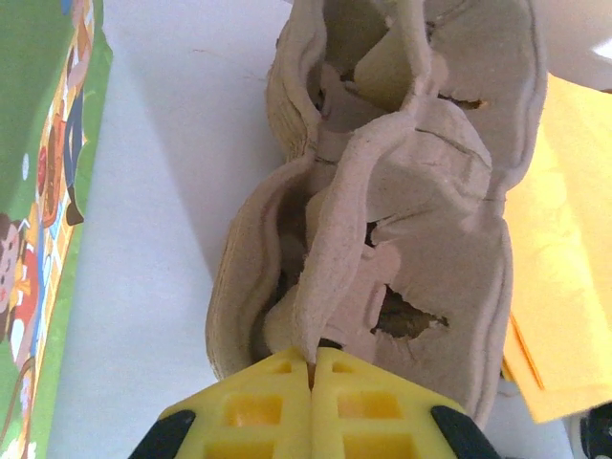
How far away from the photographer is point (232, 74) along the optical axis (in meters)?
0.226

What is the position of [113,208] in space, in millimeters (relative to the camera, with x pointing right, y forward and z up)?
(-93, 180, 10)

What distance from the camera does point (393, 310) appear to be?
0.127 meters

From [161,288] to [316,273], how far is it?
117 millimetres

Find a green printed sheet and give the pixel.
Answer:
(38, 191)

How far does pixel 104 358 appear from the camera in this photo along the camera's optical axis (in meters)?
0.162

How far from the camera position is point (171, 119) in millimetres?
204

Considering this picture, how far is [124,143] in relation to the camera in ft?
0.625

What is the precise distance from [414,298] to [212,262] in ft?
0.353

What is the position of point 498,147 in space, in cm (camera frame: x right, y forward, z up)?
(6.5, 12.7, 2.8)

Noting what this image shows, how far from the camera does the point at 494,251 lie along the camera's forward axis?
0.118 meters

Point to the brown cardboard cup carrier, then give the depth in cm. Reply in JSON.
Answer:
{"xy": [422, 239], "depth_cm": 12.4}

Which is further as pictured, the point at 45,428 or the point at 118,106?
the point at 118,106

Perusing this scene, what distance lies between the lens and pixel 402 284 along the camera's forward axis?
4.94 inches

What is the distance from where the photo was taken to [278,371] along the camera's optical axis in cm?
8.0

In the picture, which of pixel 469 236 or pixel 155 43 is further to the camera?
pixel 155 43

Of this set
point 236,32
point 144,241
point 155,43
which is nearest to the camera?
point 144,241

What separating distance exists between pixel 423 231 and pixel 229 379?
78 mm

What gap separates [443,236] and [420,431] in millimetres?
76
